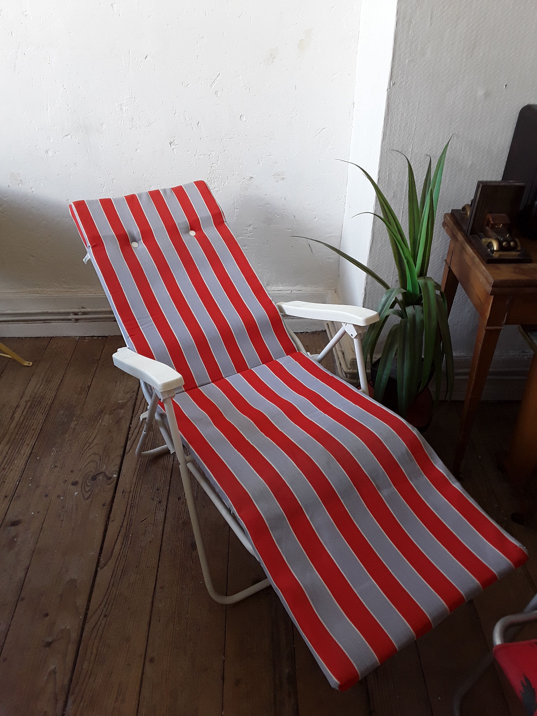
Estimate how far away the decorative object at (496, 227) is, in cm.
147.1
